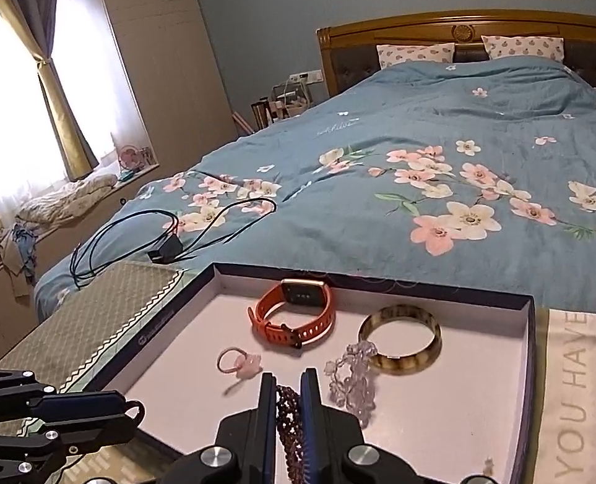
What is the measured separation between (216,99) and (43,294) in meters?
2.308

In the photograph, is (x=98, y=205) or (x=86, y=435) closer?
(x=86, y=435)

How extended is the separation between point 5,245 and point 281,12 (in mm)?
2262

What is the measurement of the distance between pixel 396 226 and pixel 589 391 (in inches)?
14.36

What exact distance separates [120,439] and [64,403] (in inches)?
1.72

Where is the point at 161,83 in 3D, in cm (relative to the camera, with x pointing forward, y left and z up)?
(237.9, 93.2, 113.7)

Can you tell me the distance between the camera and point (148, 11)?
2.179m

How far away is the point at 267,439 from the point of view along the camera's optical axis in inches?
3.24

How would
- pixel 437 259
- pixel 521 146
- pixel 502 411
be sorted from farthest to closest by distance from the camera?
pixel 521 146
pixel 437 259
pixel 502 411

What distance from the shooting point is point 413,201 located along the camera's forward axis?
57.2cm

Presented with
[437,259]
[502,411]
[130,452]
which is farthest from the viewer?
[437,259]

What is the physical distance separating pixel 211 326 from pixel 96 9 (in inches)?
104.03

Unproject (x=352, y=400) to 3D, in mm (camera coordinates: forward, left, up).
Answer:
(227, -36, -100)

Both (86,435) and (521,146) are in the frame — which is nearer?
(86,435)

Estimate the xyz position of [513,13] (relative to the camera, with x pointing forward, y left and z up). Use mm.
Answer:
(1518, -1137, 1258)

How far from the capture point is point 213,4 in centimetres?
248.3

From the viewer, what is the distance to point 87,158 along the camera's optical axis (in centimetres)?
227.8

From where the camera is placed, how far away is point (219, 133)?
2.880 metres

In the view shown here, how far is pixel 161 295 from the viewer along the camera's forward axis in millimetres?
414

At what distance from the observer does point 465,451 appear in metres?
0.180

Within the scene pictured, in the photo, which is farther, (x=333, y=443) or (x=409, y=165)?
(x=409, y=165)

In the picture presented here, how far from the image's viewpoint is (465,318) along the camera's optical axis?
26.5cm

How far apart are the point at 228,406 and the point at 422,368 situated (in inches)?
5.55
